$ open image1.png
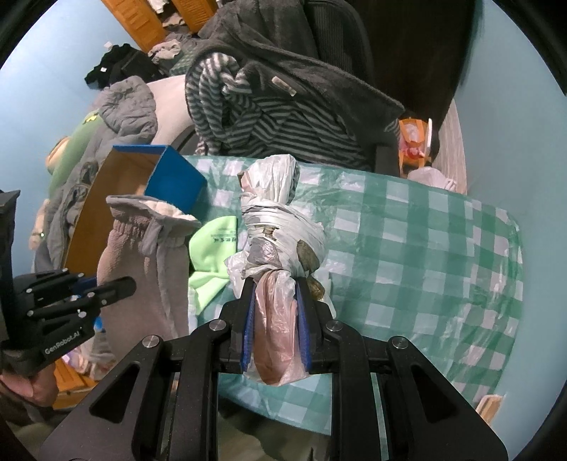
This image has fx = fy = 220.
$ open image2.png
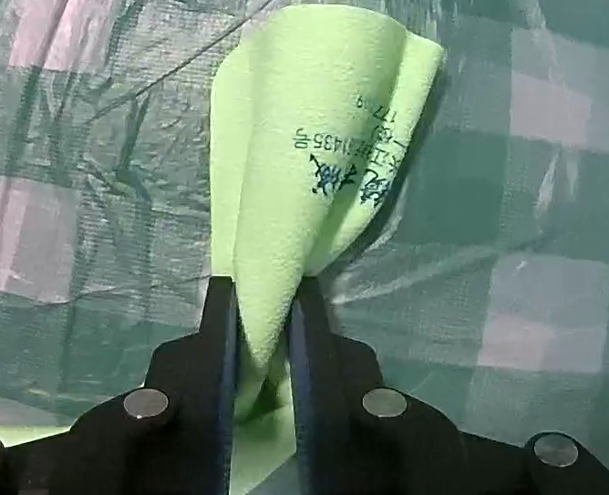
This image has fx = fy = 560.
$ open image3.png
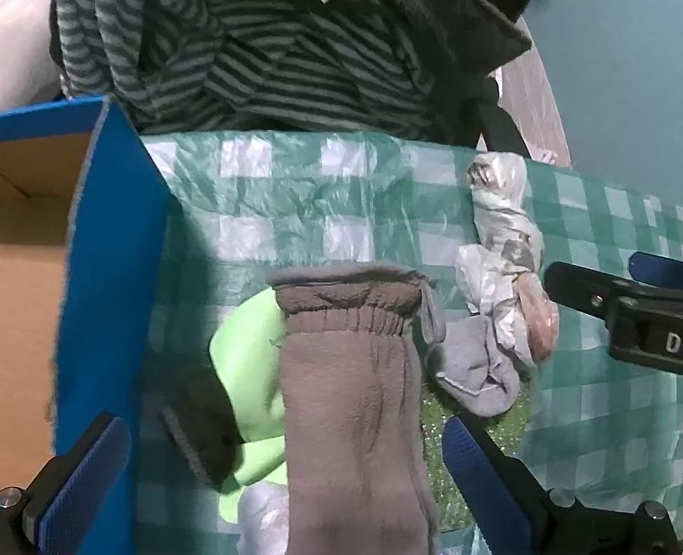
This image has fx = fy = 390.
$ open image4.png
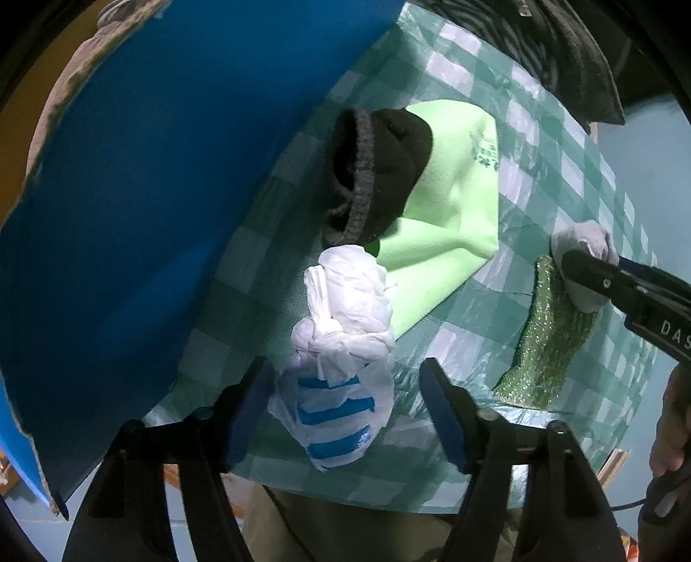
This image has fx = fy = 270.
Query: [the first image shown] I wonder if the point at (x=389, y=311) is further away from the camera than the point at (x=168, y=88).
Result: No
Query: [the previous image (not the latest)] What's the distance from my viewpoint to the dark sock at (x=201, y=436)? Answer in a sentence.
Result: From the lens, the dark sock at (x=201, y=436) is about 6.8 inches away.
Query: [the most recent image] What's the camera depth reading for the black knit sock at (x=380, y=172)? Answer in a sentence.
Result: The camera is separated from the black knit sock at (x=380, y=172) by 3.4 inches.
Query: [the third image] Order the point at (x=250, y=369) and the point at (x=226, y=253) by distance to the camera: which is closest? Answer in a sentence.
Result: Weighing the point at (x=250, y=369) against the point at (x=226, y=253) for camera distance, the nearer is the point at (x=250, y=369).
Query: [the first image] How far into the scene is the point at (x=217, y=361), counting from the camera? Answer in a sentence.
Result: Relative to the camera, the point at (x=217, y=361) sits at a depth of 2.4 inches.
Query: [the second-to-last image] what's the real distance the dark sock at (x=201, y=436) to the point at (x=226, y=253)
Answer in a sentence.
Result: The distance separating the dark sock at (x=201, y=436) and the point at (x=226, y=253) is roughly 4.6 inches.
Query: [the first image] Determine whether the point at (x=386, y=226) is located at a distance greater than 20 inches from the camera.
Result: No
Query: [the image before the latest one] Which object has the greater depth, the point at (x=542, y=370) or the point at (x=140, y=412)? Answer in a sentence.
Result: As for the point at (x=542, y=370) and the point at (x=140, y=412), the farther away is the point at (x=542, y=370).
